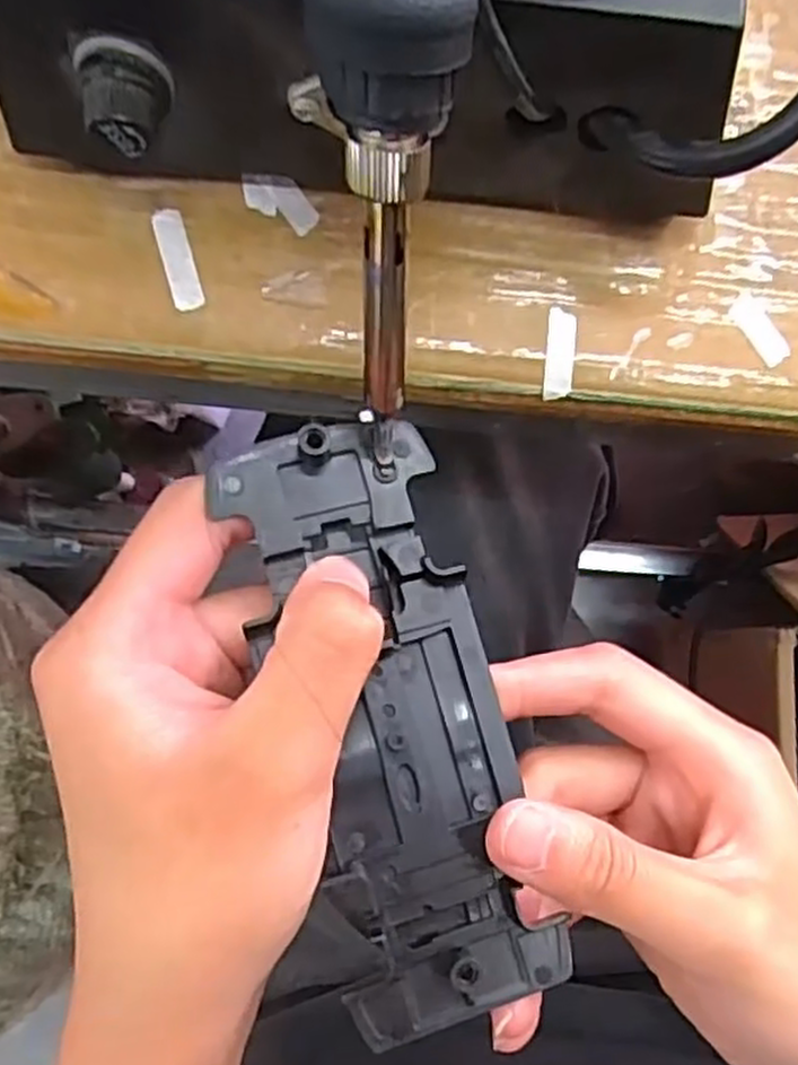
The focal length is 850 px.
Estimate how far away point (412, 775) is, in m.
0.176
